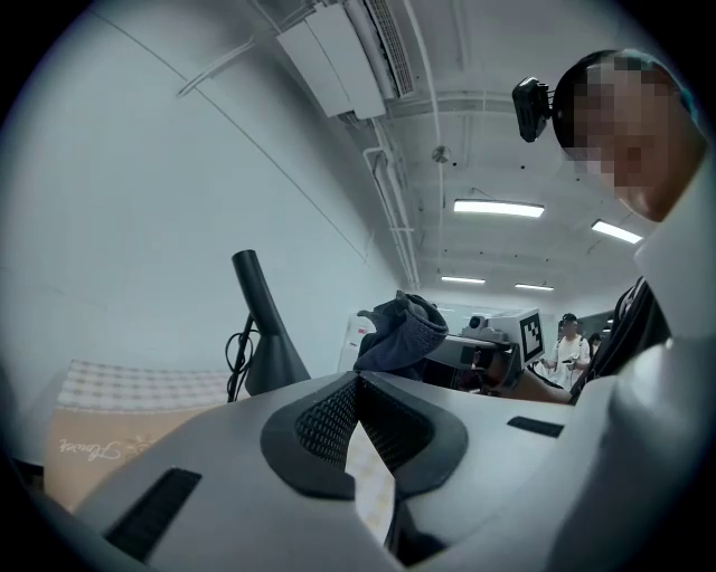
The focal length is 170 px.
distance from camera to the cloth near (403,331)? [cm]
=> 14.3
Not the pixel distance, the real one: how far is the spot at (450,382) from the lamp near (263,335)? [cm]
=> 29.2
